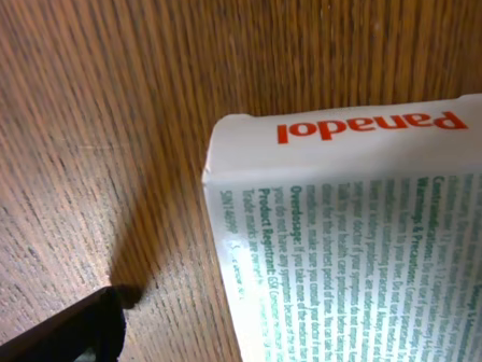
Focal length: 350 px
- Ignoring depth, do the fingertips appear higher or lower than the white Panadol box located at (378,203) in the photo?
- The fingertips are lower in the photo.
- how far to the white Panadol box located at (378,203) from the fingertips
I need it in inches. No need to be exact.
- Something like 2 inches.
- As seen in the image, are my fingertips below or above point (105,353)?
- In the image, the fingertips are above point (105,353).
